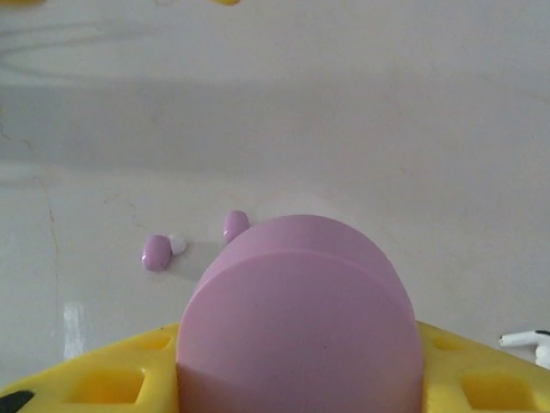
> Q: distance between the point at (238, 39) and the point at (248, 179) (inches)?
The distance is about 5.2 inches.
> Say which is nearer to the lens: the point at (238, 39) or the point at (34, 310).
Closer: the point at (34, 310)
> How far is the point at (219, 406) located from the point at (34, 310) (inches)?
It comes to 9.0 inches.
